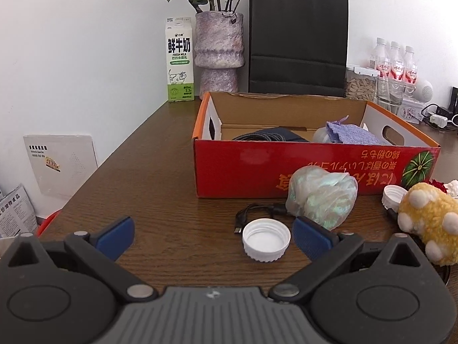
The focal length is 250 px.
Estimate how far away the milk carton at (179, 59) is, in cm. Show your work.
Physical size ≈ 7.1 cm
Edge pixels: (166, 59), (193, 59)
Apparent size = 193 - 166 = 27 px
Distance = focal length * physical size / apparent size = 250 * 7.1 / 27 = 65.7 cm
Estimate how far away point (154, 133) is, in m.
0.463
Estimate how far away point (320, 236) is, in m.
0.105
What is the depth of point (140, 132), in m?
0.468
